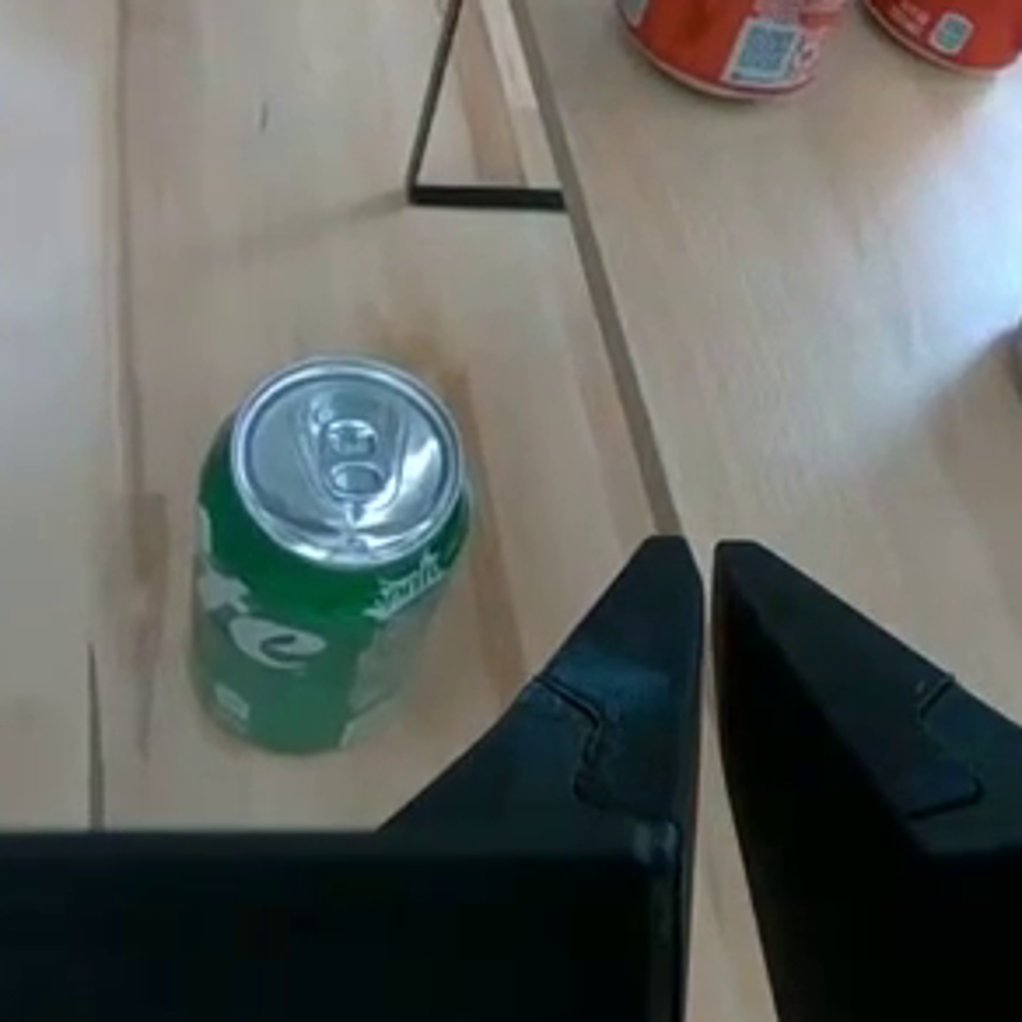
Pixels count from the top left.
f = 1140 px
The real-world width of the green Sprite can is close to 0.057 m.
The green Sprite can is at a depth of 0.254 m.
